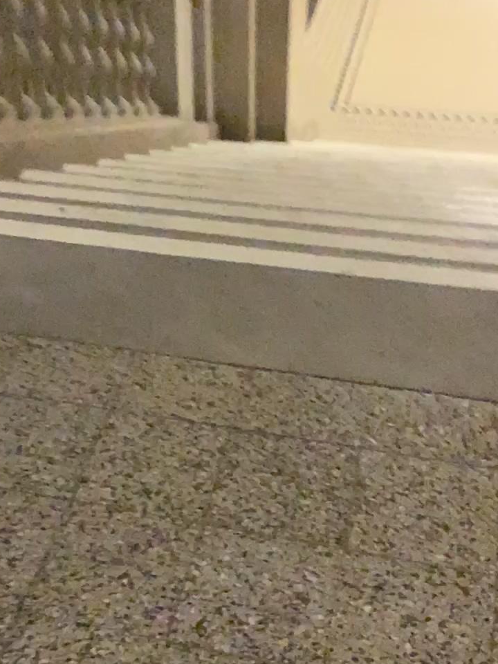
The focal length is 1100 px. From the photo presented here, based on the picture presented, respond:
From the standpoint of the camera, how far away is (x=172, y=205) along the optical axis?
2597 millimetres

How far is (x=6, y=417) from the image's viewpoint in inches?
68.9

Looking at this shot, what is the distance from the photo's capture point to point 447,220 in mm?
2816

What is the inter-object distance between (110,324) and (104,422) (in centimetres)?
23

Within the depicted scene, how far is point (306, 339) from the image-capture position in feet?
6.23

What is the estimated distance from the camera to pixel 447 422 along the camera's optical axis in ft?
5.76

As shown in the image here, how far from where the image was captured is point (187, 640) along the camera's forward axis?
1.42m

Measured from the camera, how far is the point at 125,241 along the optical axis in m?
2.18

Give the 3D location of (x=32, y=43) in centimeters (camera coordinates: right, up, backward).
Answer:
(-71, 95, -358)

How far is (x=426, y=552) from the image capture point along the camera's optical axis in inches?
60.7

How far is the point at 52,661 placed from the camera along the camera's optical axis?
139 centimetres

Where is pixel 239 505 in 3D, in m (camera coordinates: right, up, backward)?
(-0.01, -0.25, -1.61)

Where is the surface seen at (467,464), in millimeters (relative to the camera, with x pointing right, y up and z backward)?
(327, -198, -1680)
